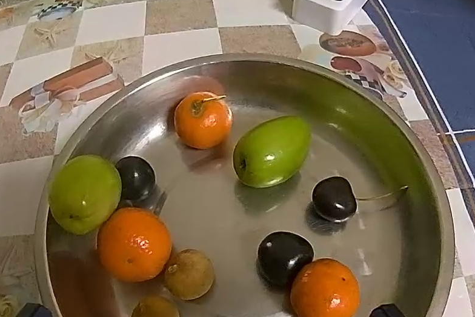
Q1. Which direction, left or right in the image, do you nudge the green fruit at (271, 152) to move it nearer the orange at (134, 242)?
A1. left

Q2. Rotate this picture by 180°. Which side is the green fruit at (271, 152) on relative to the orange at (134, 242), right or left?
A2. left

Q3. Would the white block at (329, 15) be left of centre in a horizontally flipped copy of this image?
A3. yes

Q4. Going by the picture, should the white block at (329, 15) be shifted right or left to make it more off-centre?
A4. right

